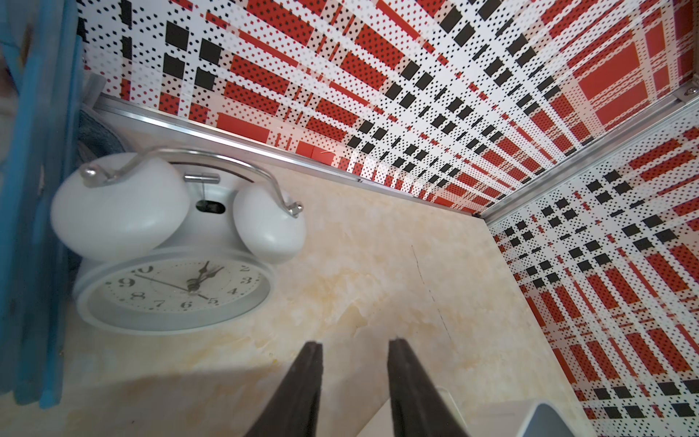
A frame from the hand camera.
Does the white twin-bell alarm clock lie closer than 2.7 inches to the tips of the claw? (yes/no)
No
